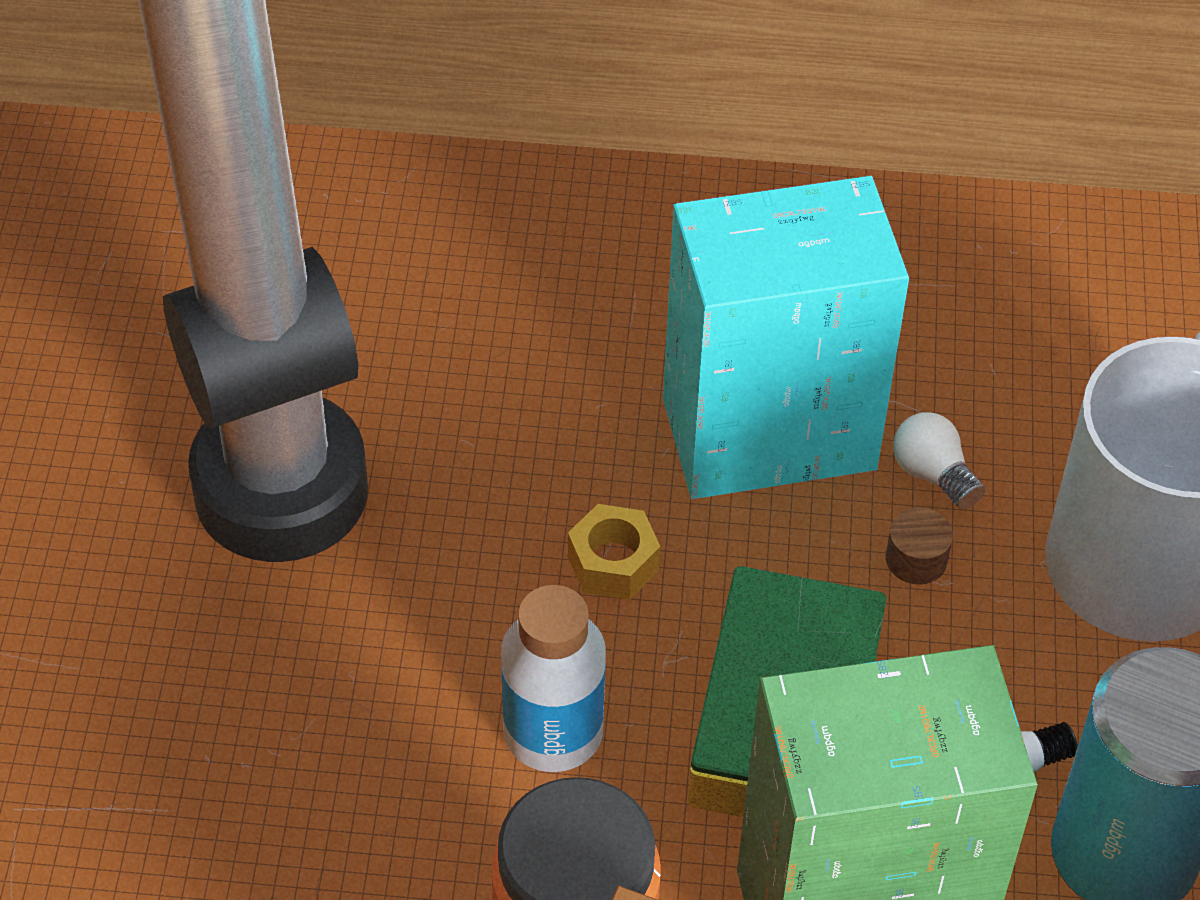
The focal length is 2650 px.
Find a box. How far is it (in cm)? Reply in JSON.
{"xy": [781, 335], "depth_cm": 120.5}
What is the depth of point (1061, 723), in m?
1.20
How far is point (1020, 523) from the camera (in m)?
1.29
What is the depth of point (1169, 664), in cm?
109.5
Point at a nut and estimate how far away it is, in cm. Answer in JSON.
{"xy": [618, 531], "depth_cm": 126.9}
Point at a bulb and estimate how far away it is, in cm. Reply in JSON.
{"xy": [937, 457], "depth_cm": 127.8}
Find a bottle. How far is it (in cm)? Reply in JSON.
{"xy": [553, 681], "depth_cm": 114.5}
